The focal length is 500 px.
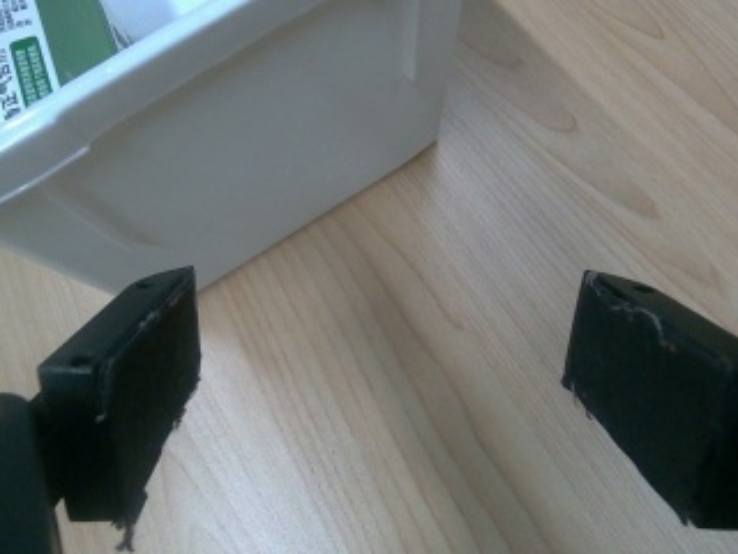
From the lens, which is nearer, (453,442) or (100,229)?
(100,229)

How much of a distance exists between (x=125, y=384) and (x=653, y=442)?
0.080 m

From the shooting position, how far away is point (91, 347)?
0.217 ft

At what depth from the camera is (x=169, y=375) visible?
0.083 meters

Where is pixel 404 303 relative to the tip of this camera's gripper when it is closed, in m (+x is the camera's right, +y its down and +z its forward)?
(0.014, 0.003, 0.097)

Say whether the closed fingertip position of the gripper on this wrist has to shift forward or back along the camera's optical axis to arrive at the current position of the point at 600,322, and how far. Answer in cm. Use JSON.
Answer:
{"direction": "back", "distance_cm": 2.1}

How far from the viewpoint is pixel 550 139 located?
22.8 cm

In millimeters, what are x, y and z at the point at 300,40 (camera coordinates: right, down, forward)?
(-17, -58, 121)

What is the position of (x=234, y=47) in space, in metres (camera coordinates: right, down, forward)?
(-0.030, -0.050, 0.107)

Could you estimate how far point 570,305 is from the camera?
20.5 centimetres

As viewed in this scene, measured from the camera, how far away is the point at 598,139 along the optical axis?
227mm

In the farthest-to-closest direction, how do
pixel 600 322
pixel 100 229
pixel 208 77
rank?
pixel 100 229
pixel 208 77
pixel 600 322

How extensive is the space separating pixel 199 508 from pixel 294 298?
3.57 inches

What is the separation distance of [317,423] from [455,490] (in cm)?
5.7

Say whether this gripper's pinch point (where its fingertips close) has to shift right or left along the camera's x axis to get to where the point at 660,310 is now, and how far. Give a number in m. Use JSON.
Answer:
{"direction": "right", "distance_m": 0.045}

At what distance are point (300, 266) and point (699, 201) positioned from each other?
0.550ft

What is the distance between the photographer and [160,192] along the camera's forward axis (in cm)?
13.9

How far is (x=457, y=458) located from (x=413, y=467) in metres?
0.017

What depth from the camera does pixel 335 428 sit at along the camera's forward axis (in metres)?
0.196

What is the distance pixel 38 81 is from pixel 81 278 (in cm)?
6.0

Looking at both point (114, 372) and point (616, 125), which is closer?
point (114, 372)

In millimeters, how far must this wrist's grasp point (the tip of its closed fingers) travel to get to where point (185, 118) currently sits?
67

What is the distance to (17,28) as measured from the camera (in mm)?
142

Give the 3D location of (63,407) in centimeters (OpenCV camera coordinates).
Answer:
(-4.0, 1.7, 6.2)

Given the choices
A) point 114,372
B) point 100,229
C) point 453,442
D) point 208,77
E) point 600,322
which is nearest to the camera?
point 114,372

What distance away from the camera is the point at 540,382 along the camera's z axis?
7.76 inches

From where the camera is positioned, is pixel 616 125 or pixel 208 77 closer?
pixel 208 77
